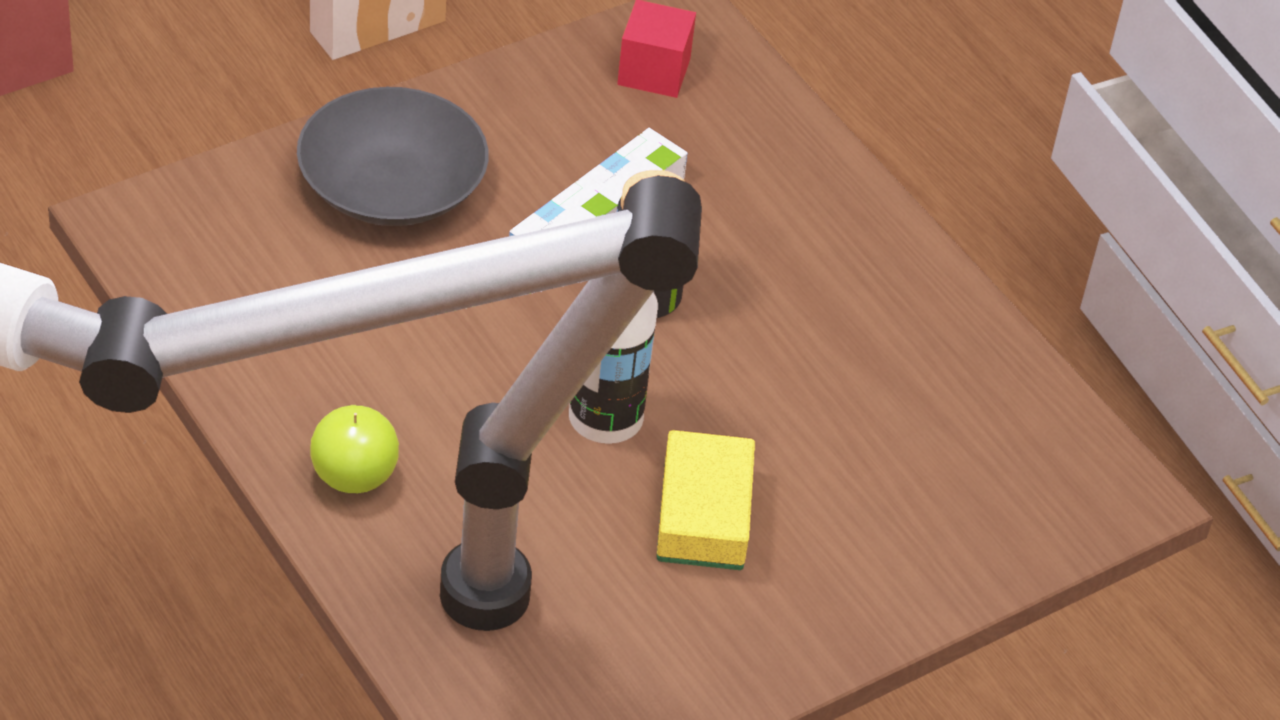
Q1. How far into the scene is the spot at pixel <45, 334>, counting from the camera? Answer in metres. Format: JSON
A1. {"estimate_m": 2.03}

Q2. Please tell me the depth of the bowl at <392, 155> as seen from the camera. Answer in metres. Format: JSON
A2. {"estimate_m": 2.67}

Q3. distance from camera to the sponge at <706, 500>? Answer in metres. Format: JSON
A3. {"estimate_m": 2.39}

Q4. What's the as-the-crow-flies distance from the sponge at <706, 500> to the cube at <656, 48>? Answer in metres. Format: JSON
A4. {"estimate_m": 0.52}

